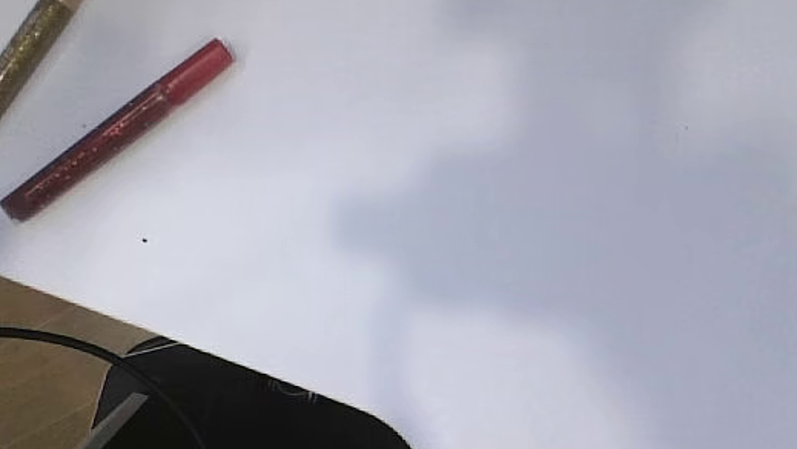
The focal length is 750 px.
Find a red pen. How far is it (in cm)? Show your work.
Location: (183, 82)
Opposite edges: (10, 215), (226, 48)
Span in pixels = √((226 - 10)² + (215 - 48)²) = 273 px
Actual span ≈ 13.0 cm
Distance = focal length · actual span / span in pixels = 750 · 13.0 / 273 = 35.7 cm
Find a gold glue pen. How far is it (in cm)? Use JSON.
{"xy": [49, 16], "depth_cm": 35.1}
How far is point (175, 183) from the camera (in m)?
0.35
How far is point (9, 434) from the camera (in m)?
1.26
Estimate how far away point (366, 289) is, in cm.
32.9
